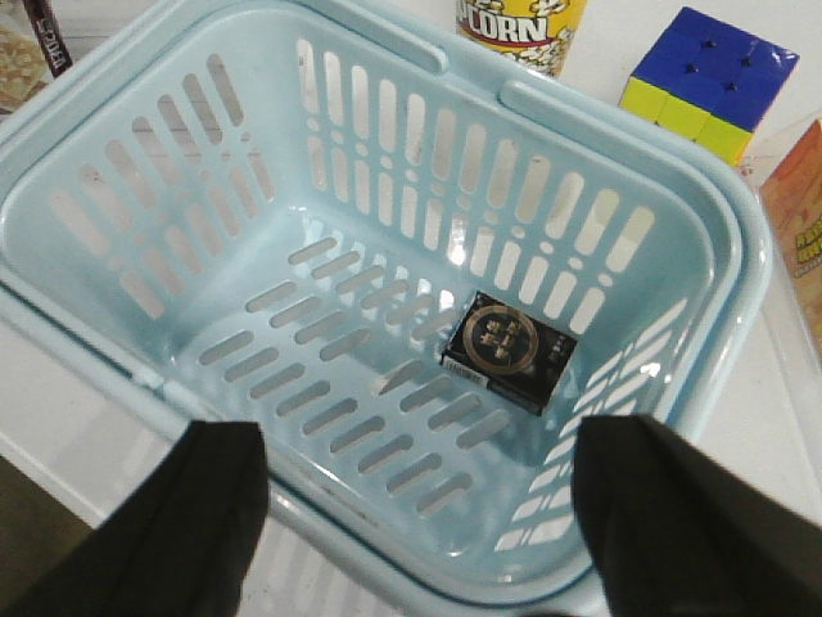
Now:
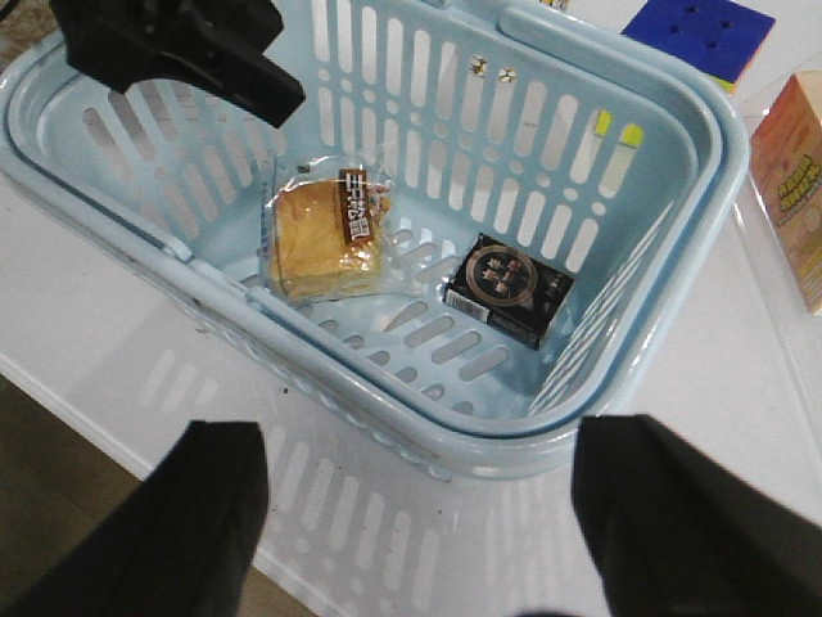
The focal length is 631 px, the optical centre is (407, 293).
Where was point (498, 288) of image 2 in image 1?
[498, 354]
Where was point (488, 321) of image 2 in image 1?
[488, 388]
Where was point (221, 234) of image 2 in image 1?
[208, 288]
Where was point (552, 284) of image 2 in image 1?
[555, 348]
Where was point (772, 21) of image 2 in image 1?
[795, 58]
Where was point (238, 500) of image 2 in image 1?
on the gripper
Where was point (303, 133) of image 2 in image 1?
[293, 180]
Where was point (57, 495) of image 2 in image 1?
hidden
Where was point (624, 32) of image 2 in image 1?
[636, 75]
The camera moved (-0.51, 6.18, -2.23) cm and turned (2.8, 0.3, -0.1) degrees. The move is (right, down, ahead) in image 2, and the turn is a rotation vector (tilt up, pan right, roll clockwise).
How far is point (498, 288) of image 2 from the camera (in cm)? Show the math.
In image 1: (498, 354)
Lens distortion: small
With the camera's turn undone = (498, 354) rotated by (-2.8, -0.3, 0.1) degrees = (495, 385)
Disparity in y = 385 - 288 = 97 px
Pixels from centre = 385 - 293 = 92 px
Depth = (focal length * move down - pixels from centre * move ahead) / disparity = (631 * 6.18 - 92 * (-2.23)) / 97 = (3899.58 - (-205.16)) / 97 = 4104.74 / 97 = 42.3 cm
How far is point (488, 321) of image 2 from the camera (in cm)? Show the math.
In image 1: (488, 388)
Lens distortion: small
With the camera's turn undone = (488, 388) rotated by (-2.8, -0.3, 0.1) degrees = (485, 420)
Disparity in y = 420 - 321 = 99 px
Pixels from centre = 420 - 293 = 127 px
Depth = (focal length * move down - pixels from centre * move ahead) / disparity = (631 * 6.18 - 127 * (-2.23)) / 99 = (3899.58 - (-283.21)) / 99 = 4182.79 / 99 = 42.3 cm
